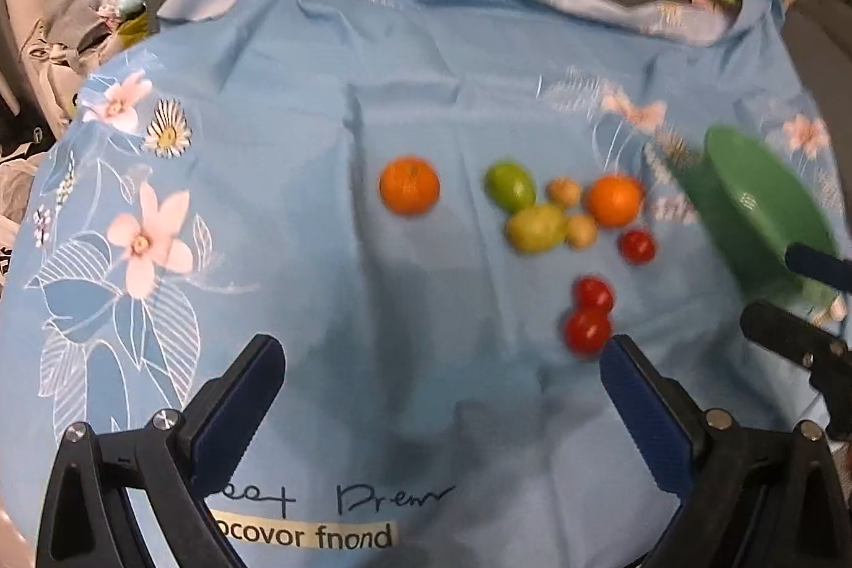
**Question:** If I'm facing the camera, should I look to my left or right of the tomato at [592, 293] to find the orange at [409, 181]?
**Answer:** right

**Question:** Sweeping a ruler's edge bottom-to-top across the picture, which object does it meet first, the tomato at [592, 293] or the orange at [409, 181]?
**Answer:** the tomato

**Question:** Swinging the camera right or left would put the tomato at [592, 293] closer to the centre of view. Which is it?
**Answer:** right

